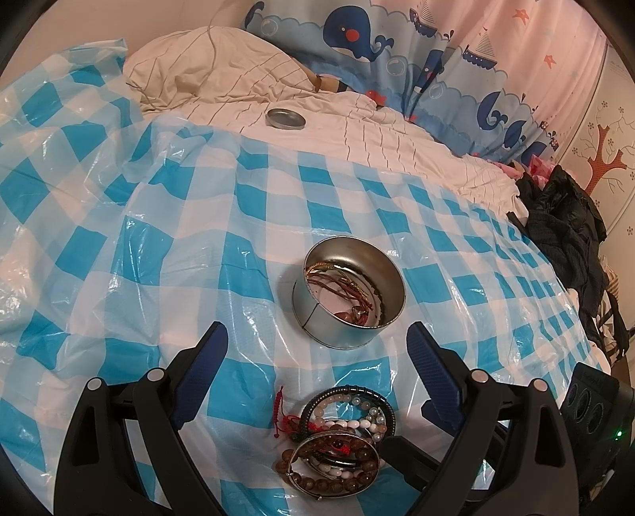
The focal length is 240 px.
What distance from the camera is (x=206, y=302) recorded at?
184 millimetres

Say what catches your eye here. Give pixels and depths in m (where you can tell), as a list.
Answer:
- round metal tin [349,294]: 0.250 m
- whale-print quilt [377,48]
- striped cream bedding [357,131]: 0.615 m
- blue-and-white checked plastic sheet [238,238]: 0.214 m

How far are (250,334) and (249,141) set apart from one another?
341 mm

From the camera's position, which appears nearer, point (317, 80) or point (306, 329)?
point (306, 329)

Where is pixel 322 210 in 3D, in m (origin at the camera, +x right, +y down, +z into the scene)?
(0.009, -0.065, 0.328)

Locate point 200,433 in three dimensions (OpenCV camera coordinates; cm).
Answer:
(-7.9, 11.9, 12.1)

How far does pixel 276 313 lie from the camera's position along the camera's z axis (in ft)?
0.676

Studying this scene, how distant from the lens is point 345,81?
0.773 m

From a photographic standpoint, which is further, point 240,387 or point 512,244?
point 512,244

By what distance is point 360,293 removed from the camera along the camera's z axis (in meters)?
0.250

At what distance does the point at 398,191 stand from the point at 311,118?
335 millimetres

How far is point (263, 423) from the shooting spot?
15.2cm

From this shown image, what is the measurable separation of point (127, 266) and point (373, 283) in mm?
238

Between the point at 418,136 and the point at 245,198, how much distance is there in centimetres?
78.2

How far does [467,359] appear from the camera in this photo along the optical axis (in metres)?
0.229

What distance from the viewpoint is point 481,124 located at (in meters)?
0.741

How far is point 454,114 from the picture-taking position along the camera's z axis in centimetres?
74.1

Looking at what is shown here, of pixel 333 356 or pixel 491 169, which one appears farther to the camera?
pixel 491 169
